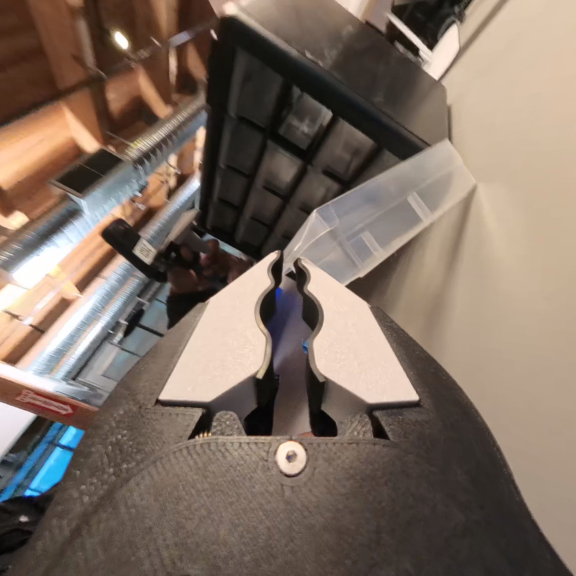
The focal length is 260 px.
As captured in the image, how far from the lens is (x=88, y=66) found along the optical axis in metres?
2.289

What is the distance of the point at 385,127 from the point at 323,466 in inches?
8.99

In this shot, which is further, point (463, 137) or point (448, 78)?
point (448, 78)

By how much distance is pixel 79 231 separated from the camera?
2.623 meters

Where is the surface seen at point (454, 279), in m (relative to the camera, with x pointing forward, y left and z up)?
(0.156, -0.102, 0.005)

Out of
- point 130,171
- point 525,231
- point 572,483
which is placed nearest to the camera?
point 572,483

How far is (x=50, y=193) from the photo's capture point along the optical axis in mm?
3112

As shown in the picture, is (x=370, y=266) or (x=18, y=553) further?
(x=18, y=553)

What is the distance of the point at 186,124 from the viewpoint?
3516 millimetres

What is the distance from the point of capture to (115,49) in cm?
289.0

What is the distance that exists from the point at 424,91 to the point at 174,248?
36.0cm

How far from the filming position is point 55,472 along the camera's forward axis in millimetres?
4880

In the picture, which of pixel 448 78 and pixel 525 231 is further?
pixel 448 78

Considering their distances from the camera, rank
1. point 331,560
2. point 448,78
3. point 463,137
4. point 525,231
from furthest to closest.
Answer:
point 448,78
point 463,137
point 525,231
point 331,560

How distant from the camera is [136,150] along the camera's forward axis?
9.710ft

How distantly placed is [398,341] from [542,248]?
0.311 feet

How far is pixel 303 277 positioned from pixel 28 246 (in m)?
3.055

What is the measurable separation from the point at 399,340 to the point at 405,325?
10.5 centimetres

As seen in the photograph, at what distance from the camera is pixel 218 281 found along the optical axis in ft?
1.535

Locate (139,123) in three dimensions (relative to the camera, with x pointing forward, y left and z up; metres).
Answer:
(3.896, 2.250, 2.496)

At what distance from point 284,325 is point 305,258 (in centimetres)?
36.0

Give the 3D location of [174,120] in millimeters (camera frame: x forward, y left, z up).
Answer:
(3375, 1498, 2206)

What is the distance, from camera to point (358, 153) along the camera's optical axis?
0.228 meters
